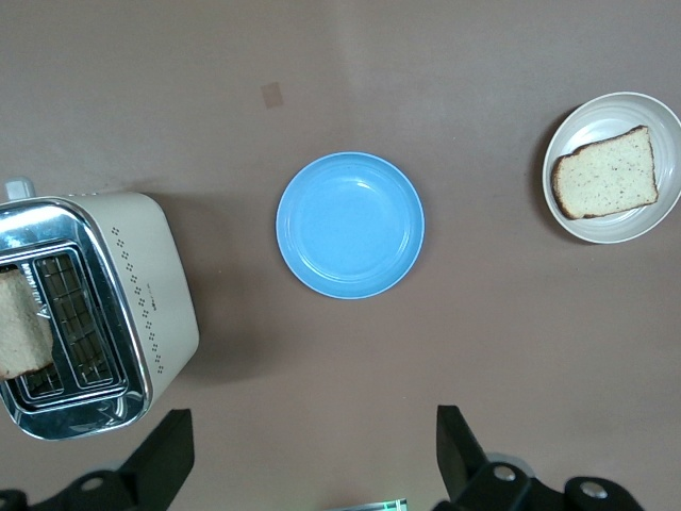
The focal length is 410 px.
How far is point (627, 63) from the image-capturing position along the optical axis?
54.5 centimetres

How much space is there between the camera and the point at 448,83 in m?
0.54

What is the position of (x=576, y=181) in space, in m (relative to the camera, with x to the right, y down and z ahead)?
(0.314, -0.106, 0.554)

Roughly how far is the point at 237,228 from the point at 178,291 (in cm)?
11.5

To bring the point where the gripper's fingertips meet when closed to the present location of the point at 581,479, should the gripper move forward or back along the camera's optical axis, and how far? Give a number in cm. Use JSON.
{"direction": "back", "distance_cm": 6.4}

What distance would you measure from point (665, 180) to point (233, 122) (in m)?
0.59

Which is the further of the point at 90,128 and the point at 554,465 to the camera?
the point at 554,465

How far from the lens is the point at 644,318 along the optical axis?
616 millimetres

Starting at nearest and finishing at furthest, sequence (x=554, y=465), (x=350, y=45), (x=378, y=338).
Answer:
(x=350, y=45) < (x=378, y=338) < (x=554, y=465)

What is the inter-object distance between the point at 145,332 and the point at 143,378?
0.154 ft

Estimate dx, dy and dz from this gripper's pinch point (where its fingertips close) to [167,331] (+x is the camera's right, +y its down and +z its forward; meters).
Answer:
(-0.197, 0.022, 0.319)

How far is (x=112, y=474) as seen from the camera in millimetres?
108

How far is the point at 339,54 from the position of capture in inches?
20.99

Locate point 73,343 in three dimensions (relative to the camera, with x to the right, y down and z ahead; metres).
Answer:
(-0.278, 0.086, 0.420)

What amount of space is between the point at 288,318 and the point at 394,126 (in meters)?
0.31

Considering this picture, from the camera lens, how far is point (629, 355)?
0.63 metres

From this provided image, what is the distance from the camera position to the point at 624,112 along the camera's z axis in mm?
547

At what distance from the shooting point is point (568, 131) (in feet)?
1.81

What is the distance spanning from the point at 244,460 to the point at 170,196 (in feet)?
1.38

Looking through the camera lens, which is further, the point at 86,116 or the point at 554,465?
the point at 554,465

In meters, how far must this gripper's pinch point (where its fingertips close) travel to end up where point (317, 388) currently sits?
0.48

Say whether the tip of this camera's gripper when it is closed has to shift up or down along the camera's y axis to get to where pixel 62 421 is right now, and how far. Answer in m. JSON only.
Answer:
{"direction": "down", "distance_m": 0.107}

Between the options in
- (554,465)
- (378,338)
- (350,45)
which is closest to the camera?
(350,45)

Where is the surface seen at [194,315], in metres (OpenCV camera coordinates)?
(-0.209, 0.078, 0.575)

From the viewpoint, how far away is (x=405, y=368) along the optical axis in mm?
622

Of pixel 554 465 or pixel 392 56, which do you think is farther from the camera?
pixel 554 465

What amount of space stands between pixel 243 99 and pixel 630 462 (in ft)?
2.67
